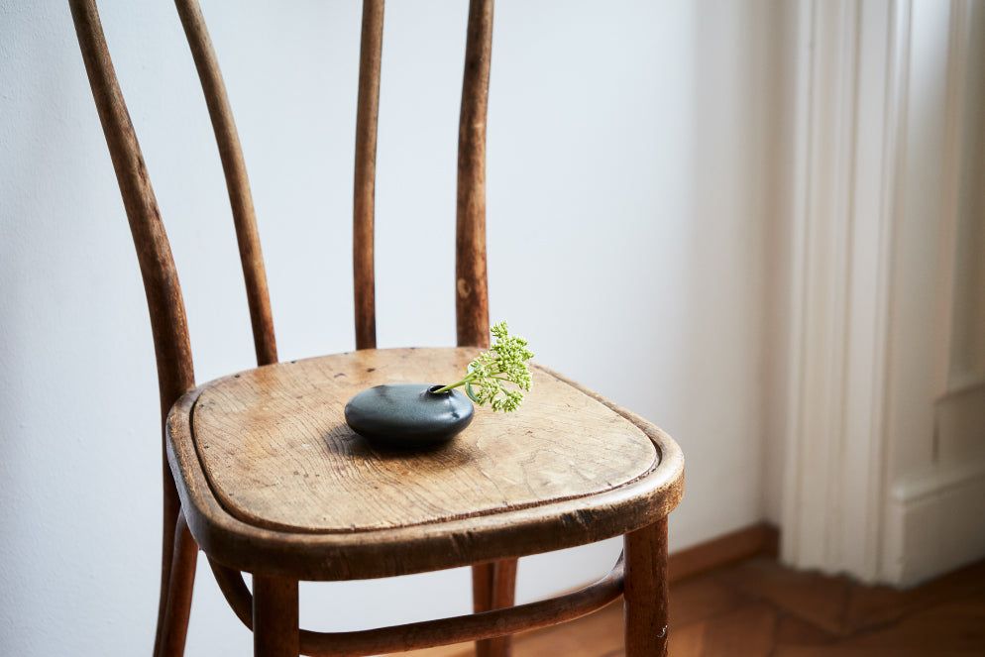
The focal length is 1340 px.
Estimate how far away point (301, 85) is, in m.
1.60
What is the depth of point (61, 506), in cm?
152.3
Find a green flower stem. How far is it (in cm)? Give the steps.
Pixel: (497, 372)
Edge pixels: (476, 402), (522, 338)
Size in the image = √((522 - 476)² + (402 - 338)²) = 79 px
Physical size ≈ 6.6 cm
Distance = focal length · physical size / size in the image = 1340 · 6.6 / 79 = 111.9 cm
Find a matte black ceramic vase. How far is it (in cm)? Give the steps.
Pixel: (408, 414)
Edge pixels: (346, 415), (472, 414)
Size in the image = √((472 - 346)² + (415 - 414)²) = 126 px
Physical size ≈ 10.4 cm
Distance = focal length · physical size / size in the image = 1340 · 10.4 / 126 = 110.6 cm
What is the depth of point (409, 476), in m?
1.07
